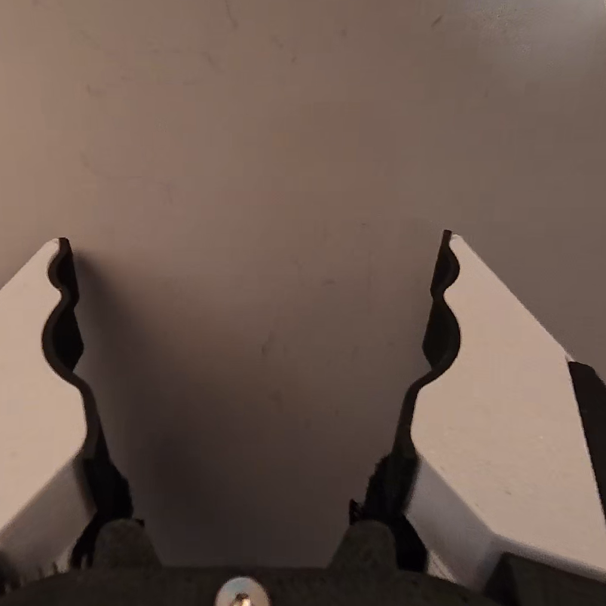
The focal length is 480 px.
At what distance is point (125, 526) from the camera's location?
0.198ft

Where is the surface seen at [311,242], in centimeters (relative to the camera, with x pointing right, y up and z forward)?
(0.2, 2.2, 17.0)

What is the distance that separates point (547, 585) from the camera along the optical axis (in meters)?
0.061

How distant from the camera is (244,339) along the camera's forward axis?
0.529 feet

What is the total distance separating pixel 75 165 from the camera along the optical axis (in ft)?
0.486

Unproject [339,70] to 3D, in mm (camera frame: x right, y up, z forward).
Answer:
(12, 88, 177)

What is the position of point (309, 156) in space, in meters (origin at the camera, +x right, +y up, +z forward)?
(0.001, 0.054, 0.172)

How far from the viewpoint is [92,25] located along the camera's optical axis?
15.2cm

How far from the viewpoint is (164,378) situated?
0.153 m

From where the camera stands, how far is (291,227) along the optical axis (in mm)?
168

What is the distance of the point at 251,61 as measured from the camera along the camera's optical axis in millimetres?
167

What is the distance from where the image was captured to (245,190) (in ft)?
0.539
